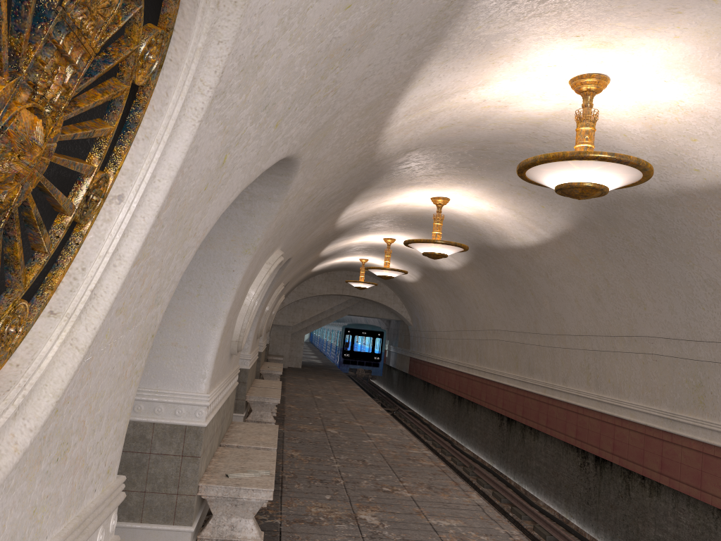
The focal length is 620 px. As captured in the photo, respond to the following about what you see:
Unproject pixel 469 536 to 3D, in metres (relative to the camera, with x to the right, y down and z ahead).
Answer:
(1.06, 2.57, 6.03)

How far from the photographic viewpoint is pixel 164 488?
494 cm

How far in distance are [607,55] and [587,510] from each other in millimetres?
7975

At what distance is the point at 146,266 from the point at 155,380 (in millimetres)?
3383

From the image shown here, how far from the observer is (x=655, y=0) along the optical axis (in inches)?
146

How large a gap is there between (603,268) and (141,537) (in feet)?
22.2

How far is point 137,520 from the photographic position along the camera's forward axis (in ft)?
16.1

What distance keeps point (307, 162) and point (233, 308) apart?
1796 millimetres

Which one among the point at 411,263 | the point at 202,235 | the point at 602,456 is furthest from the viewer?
the point at 411,263

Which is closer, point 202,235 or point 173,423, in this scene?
point 202,235

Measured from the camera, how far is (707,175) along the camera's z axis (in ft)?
18.9

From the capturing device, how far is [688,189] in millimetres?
6110

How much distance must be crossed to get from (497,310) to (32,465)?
43.1ft

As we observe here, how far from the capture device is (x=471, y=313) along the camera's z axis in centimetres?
1604

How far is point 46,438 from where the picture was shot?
149 centimetres

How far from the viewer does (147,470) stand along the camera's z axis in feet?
16.2

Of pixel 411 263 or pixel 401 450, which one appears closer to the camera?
pixel 401 450

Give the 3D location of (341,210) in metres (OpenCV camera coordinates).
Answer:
(-0.27, -0.83, 8.60)

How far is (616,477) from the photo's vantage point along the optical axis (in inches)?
367

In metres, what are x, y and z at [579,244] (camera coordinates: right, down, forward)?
(3.11, -0.37, 8.89)

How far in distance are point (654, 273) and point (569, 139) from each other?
98.0 inches

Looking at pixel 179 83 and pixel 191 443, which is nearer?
pixel 179 83

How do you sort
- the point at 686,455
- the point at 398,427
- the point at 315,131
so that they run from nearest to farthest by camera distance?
the point at 315,131 → the point at 686,455 → the point at 398,427
